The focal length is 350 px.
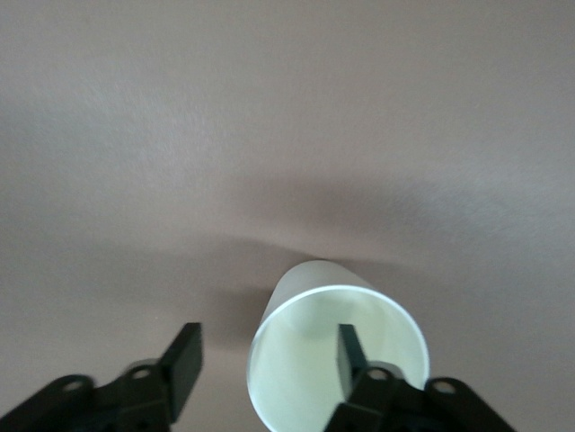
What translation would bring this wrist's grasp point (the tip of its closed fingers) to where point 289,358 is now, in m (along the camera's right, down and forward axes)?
(0.010, 0.021, 0.044)

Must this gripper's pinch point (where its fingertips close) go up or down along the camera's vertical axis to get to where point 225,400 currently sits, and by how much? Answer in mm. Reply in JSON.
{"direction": "down", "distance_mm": 62}

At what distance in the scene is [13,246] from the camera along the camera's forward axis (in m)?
0.219

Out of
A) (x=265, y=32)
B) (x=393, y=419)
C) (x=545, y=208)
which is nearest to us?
(x=393, y=419)

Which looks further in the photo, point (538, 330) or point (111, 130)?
point (538, 330)

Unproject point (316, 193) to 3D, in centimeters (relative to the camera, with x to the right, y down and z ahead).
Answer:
(1.7, -1.7, 22.0)

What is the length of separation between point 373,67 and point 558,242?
169 mm

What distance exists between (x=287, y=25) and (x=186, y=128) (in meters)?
0.086

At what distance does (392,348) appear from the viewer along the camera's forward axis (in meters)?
0.181

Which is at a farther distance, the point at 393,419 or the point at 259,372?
the point at 259,372

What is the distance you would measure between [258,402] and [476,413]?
8.7 cm

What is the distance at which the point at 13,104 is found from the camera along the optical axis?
0.680ft

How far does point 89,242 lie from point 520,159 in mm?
281

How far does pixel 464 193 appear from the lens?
224mm

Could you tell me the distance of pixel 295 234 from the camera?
22.4cm

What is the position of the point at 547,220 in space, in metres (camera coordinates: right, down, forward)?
(0.170, 0.001, 0.228)

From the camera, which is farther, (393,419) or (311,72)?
(311,72)

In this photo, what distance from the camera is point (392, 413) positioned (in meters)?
0.103

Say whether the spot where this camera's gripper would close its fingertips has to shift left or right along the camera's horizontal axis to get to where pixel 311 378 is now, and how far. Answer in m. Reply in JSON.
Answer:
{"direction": "right", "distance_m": 0.022}

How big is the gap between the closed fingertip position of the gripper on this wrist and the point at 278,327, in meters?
0.059

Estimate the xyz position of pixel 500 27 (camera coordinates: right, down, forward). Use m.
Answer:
(0.128, -0.117, 0.210)

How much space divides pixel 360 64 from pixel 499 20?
89 mm

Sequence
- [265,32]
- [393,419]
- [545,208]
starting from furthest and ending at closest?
[545,208], [265,32], [393,419]

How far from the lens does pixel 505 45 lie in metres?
0.211

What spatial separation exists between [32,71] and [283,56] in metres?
0.149

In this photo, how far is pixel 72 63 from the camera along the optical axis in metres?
0.205

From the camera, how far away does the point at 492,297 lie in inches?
9.22
